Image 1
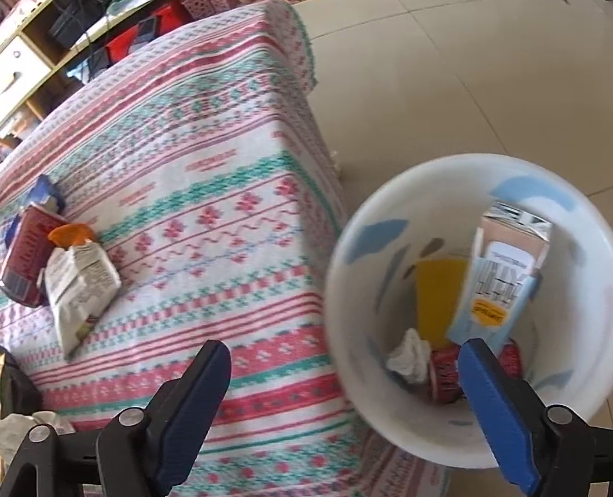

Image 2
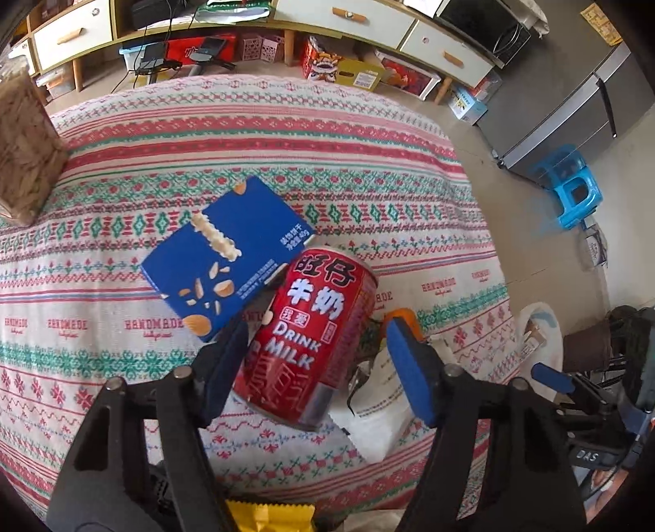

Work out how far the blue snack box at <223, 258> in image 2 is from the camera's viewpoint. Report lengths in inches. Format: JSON {"result_in": 5.0}
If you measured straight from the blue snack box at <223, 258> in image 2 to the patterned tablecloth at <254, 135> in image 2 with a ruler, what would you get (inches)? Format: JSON {"result_in": 4.6}
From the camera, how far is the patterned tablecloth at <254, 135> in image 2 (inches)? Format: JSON {"result_in": 7.4}
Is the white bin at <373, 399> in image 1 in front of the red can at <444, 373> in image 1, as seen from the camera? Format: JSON {"result": true}
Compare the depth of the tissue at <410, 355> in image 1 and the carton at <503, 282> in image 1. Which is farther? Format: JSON {"result": "tissue"}
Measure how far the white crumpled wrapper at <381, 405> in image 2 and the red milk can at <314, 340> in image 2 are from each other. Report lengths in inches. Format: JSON {"result_in": 2.7}
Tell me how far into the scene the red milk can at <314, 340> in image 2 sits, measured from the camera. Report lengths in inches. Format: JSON {"result_in": 4.0}
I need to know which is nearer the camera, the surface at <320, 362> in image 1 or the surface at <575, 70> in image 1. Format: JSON {"result": "surface at <320, 362> in image 1"}
